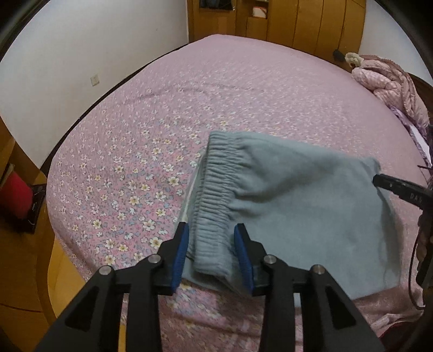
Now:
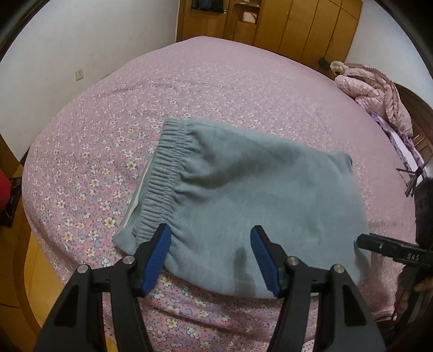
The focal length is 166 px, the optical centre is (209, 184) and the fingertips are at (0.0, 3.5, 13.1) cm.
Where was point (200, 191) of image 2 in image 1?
[252, 207]
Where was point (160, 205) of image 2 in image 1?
[215, 224]
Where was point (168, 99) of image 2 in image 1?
[201, 105]
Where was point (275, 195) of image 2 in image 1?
[320, 207]
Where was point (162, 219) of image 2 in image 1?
[220, 237]
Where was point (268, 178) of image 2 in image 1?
[313, 189]
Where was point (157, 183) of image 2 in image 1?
[210, 202]
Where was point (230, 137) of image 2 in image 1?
[280, 151]
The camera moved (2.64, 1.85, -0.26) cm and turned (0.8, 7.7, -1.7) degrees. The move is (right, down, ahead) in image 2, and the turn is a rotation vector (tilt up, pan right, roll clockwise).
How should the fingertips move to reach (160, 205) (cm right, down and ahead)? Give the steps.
Same point in image 1: (215, 224)
Lens distortion: too large to triangulate
Depth: about 13.2 cm
Right of the camera: about -4.1 cm
Down from the camera: about 1.7 cm
From the fingertips = (right, down, depth) - fingertips = (-4.1, 1.7, 13.2) - (0.0, 3.5, 13.1) = (-4.1, -1.8, 0.1) cm
Between the fingers? maybe
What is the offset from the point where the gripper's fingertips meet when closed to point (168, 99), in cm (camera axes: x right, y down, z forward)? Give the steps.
Same point in image 1: (201, 105)
Lens distortion: too large to triangulate
Depth: about 25.6 cm
Right of the camera: about -7.1 cm
Down from the camera: about -14.8 cm
From the fingertips = (right, down, depth) - fingertips = (-7.1, -14.8, 25.6) - (0.0, 3.5, 13.1) = (-7.1, -18.3, 12.5) cm
Between the fingers? no
